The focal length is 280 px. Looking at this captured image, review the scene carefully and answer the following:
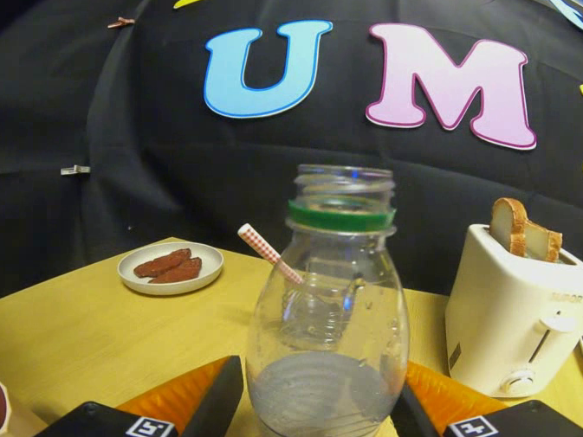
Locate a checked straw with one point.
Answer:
(270, 253)

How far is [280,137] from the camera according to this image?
60.1 cm

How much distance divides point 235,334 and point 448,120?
0.544m

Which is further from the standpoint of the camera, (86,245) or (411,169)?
(86,245)

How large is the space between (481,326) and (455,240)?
33.2 cm

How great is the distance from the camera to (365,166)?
536mm

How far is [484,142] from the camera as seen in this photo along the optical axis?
42.8 centimetres

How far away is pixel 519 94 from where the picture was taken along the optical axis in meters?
0.372

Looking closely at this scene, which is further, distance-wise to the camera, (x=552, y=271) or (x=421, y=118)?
(x=421, y=118)

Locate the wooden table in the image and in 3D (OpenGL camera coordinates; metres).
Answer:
(86, 335), at (-0.295, -0.171, -0.287)

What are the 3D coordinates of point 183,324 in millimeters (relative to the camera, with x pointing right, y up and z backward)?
(-151, -160, -341)

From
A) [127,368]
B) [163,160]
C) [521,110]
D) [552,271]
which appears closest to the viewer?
[552,271]

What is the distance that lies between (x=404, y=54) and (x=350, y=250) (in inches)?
22.98

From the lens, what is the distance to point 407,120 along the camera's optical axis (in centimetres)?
48.3

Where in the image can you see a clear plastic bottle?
(327, 335)

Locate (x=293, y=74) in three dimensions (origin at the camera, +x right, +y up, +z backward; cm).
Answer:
(-0.5, 37.1, -56.1)

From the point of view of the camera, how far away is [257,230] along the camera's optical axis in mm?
669

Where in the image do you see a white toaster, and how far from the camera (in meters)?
(518,317), 0.156 meters

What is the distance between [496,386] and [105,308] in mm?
538

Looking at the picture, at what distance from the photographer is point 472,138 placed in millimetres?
437

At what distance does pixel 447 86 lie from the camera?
1.427 feet
